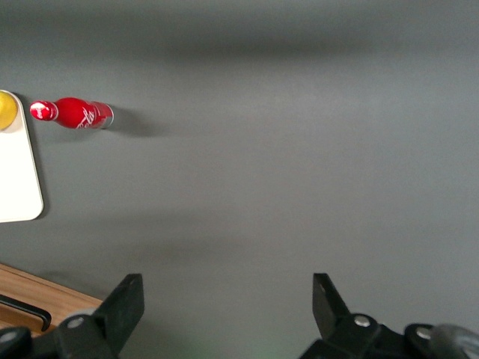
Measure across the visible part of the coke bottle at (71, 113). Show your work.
Physical size ≈ 4.8 cm
Edge pixels: (71, 97), (71, 128)
Size in the image = 128 - 97 = 31 px
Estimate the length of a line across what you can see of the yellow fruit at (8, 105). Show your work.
Physical size ≈ 6.1 cm
Edge pixels: (8, 94), (8, 126)
Size in the image = 126 - 94 = 32 px
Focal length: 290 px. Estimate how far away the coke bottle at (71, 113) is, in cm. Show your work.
Depth = focal length · physical size / size in the image = 290 · 4.8 / 31 = 44.9 cm
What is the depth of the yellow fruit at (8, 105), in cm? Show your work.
Depth = focal length · physical size / size in the image = 290 · 6.1 / 32 = 55.3 cm
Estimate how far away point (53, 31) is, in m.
0.560
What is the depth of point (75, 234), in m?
0.622
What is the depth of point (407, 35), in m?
0.582
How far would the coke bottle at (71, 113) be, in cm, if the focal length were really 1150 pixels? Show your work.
Depth = focal length · physical size / size in the image = 1150 · 4.8 / 31 = 178.1 cm
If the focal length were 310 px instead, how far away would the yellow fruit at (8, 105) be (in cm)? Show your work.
Depth = focal length · physical size / size in the image = 310 · 6.1 / 32 = 59.1 cm
